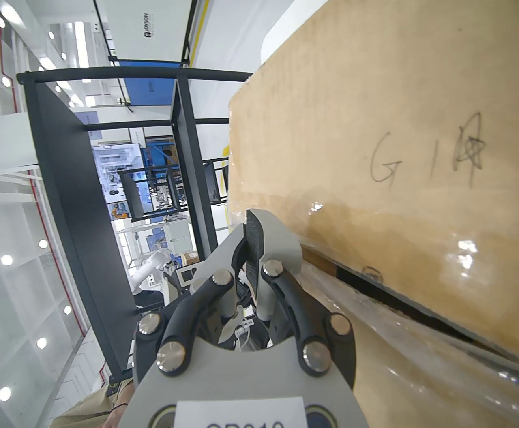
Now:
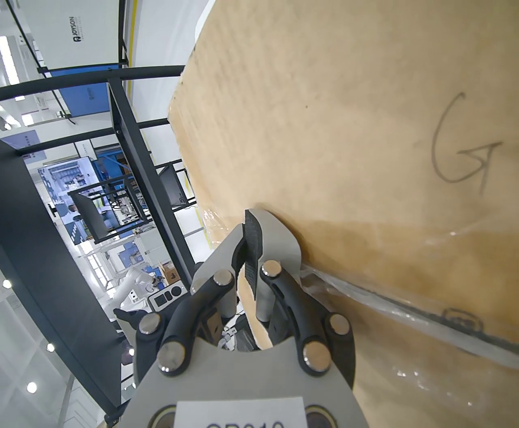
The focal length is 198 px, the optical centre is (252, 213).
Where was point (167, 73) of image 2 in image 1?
[226, 77]
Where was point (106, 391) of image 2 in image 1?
[117, 354]
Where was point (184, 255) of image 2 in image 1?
[211, 246]
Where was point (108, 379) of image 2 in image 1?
[121, 347]
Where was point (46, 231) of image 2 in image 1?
[97, 201]
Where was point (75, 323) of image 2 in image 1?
[104, 287]
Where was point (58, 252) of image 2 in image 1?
[102, 221]
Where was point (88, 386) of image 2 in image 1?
[104, 347]
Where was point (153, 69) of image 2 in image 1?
[218, 74]
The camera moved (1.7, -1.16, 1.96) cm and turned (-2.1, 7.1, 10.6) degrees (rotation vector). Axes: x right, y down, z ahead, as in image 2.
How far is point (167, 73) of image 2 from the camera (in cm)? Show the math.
In image 1: (226, 77)
Lens distortion: too large to triangulate
Depth by eye: about 48.3 cm
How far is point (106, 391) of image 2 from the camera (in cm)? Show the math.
In image 1: (117, 354)
Lens distortion: too large to triangulate
Depth by eye: about 47.7 cm
